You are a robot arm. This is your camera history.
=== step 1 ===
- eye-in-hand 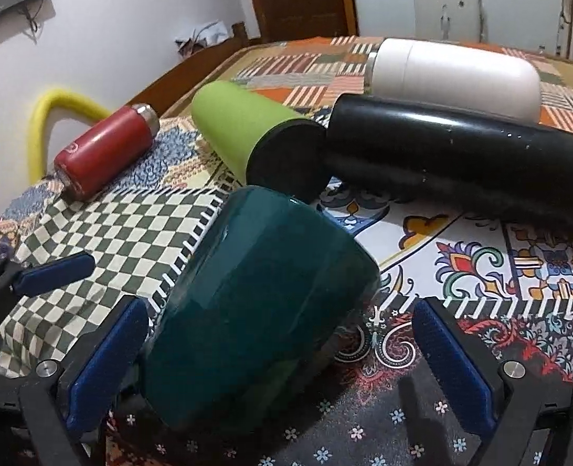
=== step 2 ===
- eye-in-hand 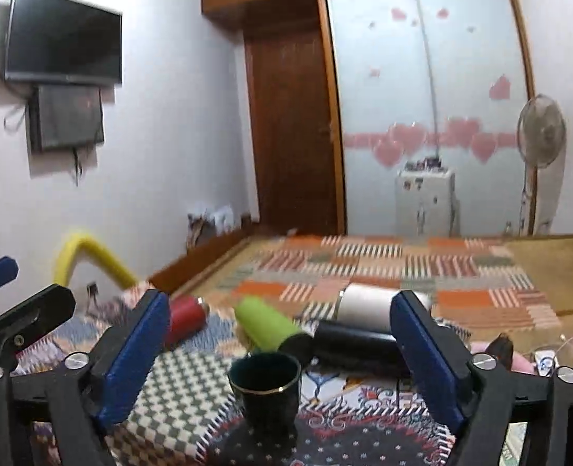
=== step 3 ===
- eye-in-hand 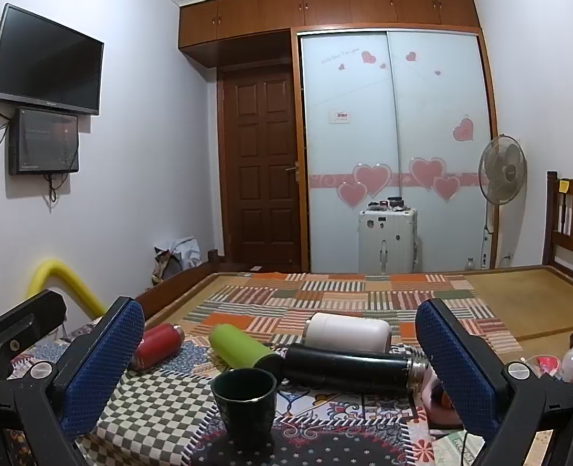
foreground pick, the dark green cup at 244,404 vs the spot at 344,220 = dark green cup at 244,404
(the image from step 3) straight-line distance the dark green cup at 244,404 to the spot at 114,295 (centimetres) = 174.6
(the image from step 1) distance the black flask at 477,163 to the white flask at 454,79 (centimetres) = 7.5
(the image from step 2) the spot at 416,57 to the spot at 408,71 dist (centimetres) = 11.8
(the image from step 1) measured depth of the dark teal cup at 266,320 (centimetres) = 9.5
